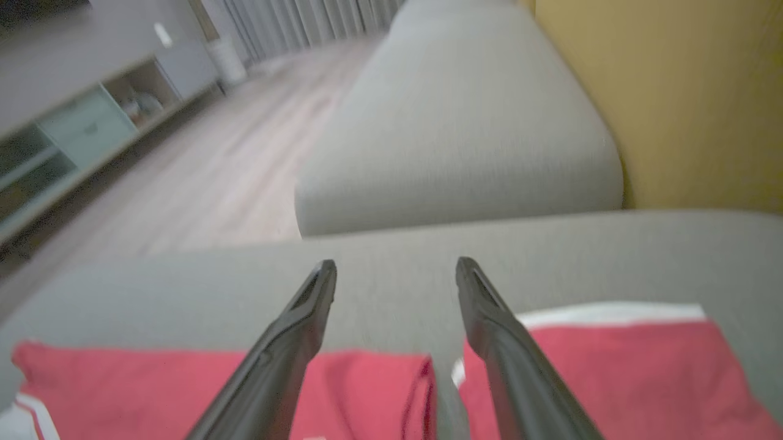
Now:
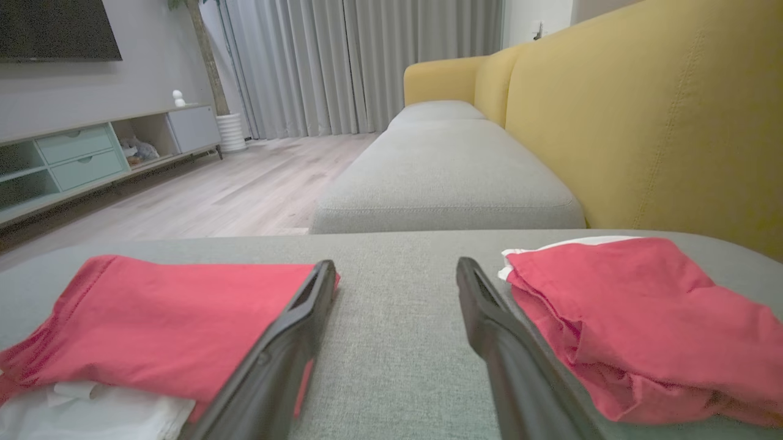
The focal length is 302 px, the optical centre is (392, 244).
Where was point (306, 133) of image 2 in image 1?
[307, 43]
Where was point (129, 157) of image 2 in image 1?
[133, 115]
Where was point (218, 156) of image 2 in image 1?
[220, 93]
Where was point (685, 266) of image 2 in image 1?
[720, 377]
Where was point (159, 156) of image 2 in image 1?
[162, 106]
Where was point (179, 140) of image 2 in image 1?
[176, 85]
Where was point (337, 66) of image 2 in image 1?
out of view
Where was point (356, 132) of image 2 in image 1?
[362, 29]
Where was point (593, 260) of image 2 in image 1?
[581, 369]
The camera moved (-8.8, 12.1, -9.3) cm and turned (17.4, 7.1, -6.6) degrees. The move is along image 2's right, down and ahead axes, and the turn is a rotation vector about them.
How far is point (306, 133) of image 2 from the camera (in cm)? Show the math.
Same point in image 1: (307, 43)
Lens distortion: small
Without the rotation = (307, 43) rotated by (-17.4, -7.1, 6.6) degrees = (297, 142)
Parallax in x = 297 - 306 = -9 px, too small to triangulate
Depth: about 369.3 cm
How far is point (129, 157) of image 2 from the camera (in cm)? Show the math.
Same point in image 1: (133, 115)
Lens distortion: too large to triangulate
Depth: about 211.1 cm
